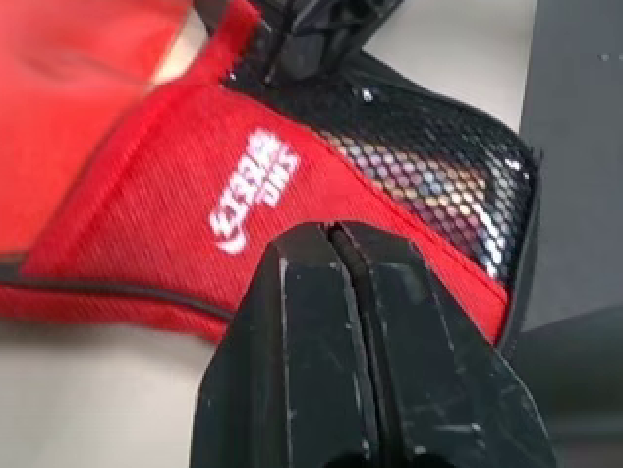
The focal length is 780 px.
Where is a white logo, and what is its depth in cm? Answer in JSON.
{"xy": [262, 174], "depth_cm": 20.6}
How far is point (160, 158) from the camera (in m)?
0.201
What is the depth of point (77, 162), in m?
0.200
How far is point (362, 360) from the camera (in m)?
0.066
